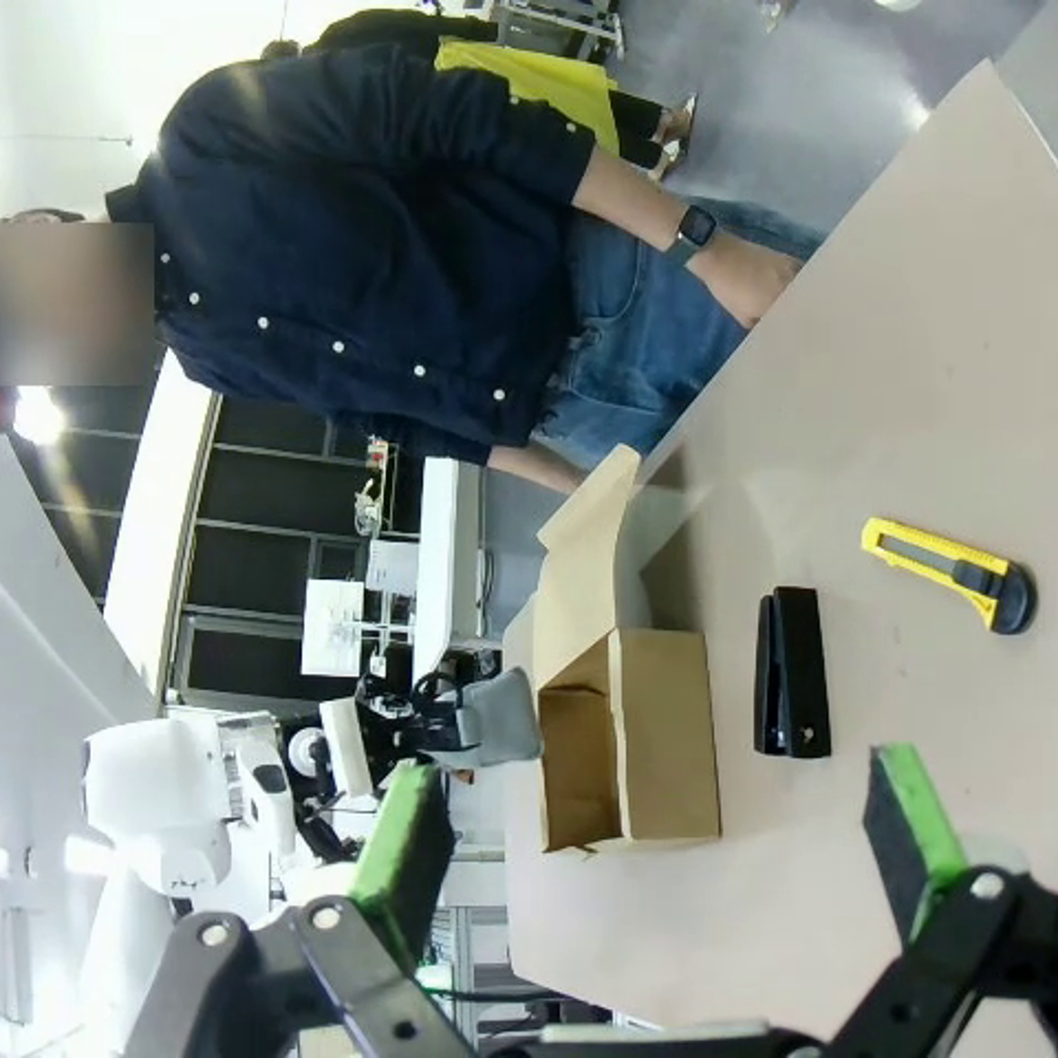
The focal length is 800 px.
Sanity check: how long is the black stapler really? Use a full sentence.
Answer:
The length of the black stapler is about 118 mm.
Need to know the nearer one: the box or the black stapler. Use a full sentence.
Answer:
Looking at the box and the black stapler, the camera sits closer to the black stapler.
